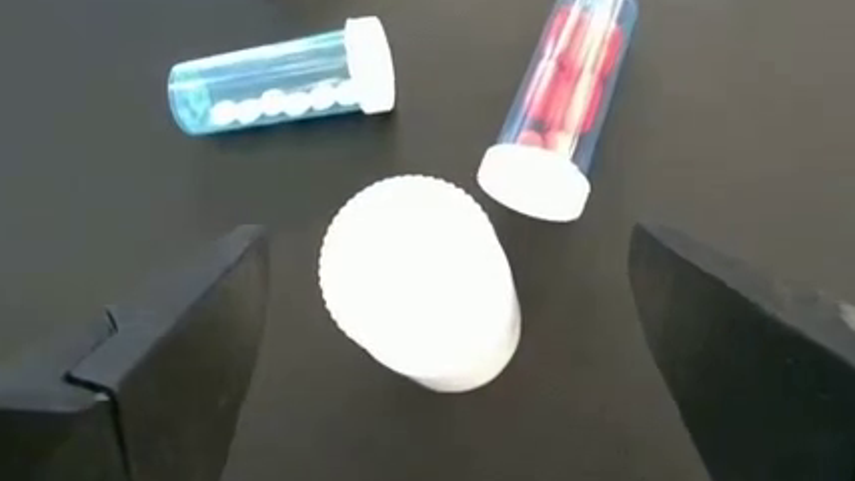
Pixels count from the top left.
Question: Suppose the frame gets spun around a half turn. Would the teal bottle seen at 283,87 then be to the left or right of the red-pill bottle seen at 563,95?
a: right
b: left
Answer: a: right

Question: In Hebrew reading order, which of the red-pill bottle seen at 563,95 or the teal bottle seen at 283,87 would be read first?
a: the teal bottle
b: the red-pill bottle
Answer: b: the red-pill bottle

